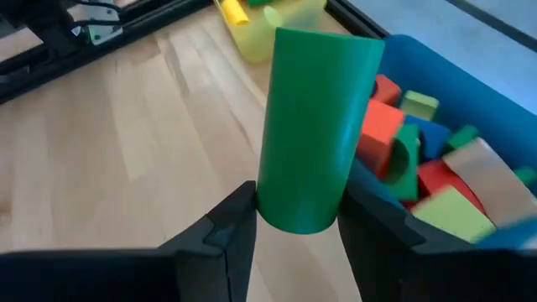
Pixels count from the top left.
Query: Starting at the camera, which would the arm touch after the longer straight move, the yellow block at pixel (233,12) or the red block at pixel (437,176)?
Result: the yellow block
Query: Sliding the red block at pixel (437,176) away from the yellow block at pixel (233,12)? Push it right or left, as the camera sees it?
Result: right
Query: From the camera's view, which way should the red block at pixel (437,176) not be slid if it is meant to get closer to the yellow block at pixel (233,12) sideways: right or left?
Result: right
